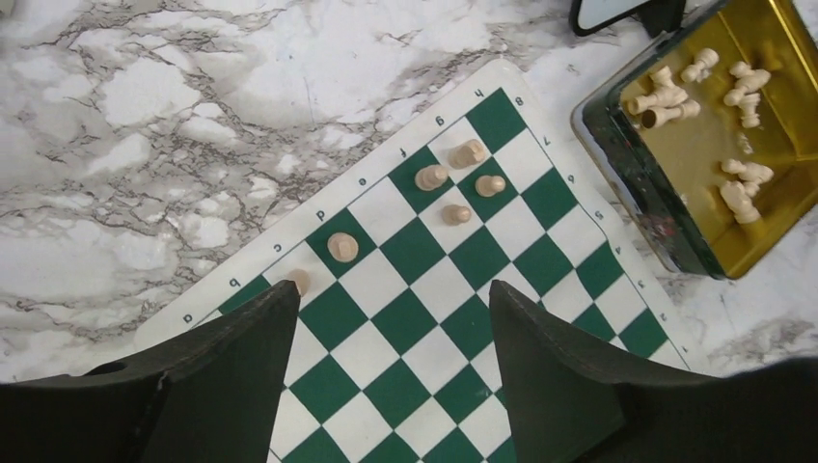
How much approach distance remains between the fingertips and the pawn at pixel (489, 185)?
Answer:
0.136 metres
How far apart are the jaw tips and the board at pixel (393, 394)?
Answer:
0.186 metres
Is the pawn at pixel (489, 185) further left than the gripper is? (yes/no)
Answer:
no
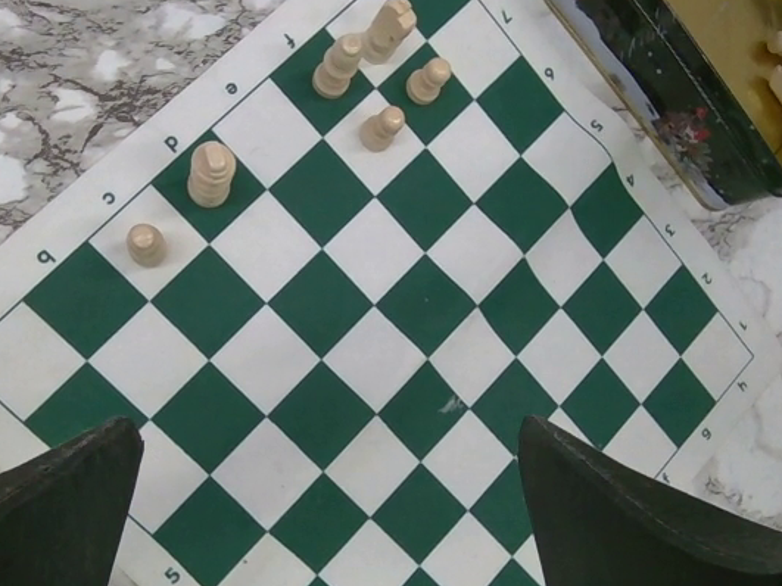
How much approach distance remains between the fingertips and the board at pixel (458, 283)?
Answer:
0.150 metres
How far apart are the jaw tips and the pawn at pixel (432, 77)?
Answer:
0.207 metres
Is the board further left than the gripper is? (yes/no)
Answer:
no
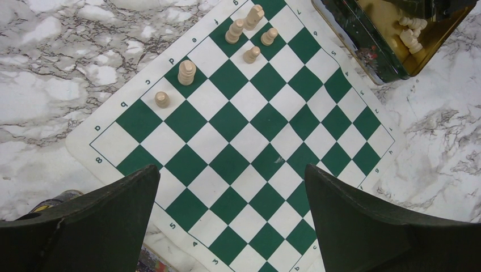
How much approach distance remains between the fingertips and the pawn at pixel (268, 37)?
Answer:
0.210 metres
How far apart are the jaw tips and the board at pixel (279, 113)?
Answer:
0.190 metres
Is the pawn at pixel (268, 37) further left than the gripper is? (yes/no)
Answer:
no
